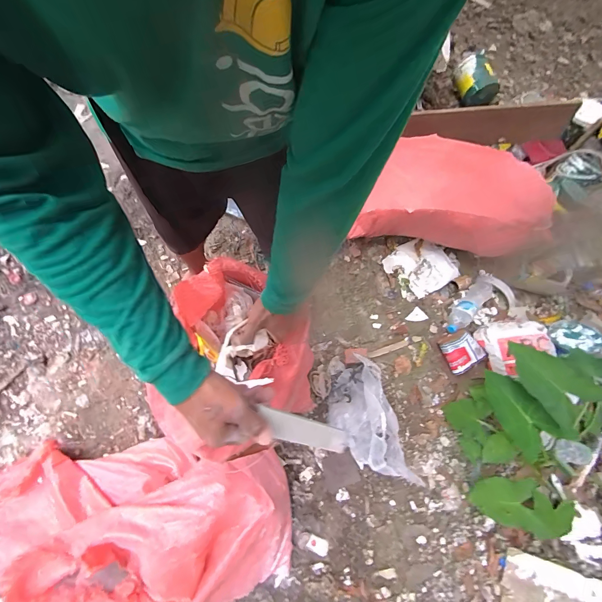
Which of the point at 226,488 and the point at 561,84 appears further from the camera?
the point at 561,84

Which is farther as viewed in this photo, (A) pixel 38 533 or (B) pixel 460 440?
(B) pixel 460 440

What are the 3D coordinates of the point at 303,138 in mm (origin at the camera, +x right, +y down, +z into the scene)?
(2, -159, 309)

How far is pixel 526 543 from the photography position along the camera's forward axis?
100.1cm

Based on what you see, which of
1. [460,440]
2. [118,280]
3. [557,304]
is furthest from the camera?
[557,304]

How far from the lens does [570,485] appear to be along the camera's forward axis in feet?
3.313

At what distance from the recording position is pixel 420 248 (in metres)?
1.366

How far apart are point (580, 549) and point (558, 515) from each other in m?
0.216

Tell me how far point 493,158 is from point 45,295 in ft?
5.819

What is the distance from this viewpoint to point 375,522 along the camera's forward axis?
102.5cm

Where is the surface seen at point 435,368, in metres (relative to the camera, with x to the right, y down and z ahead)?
(0.512, 0.258, 1.199)

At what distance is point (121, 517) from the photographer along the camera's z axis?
2.433 feet

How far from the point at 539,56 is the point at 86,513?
3.161m

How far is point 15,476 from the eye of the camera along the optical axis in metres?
0.978

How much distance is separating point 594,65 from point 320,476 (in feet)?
9.051

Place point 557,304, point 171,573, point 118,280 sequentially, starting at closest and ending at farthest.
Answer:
point 118,280 < point 171,573 < point 557,304

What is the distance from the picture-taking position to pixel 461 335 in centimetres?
119.1

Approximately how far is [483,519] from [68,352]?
60.65 inches

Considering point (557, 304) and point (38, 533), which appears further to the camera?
point (557, 304)

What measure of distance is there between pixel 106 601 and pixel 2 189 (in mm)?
1002

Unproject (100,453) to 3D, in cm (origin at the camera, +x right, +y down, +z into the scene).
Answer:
(-66.4, 50.7, 104.4)

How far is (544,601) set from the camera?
0.924 m

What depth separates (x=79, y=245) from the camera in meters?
0.290
